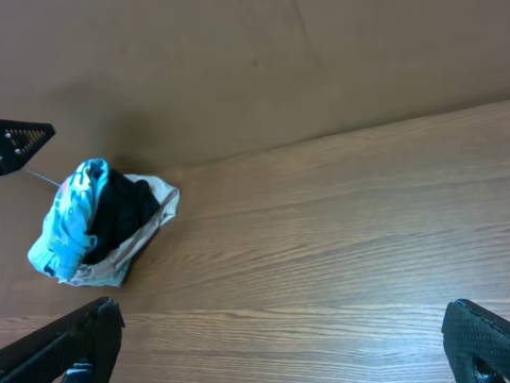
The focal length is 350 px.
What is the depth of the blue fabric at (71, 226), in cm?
71.9
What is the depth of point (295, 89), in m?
0.661
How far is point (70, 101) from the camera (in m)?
0.690
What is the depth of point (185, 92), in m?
0.666
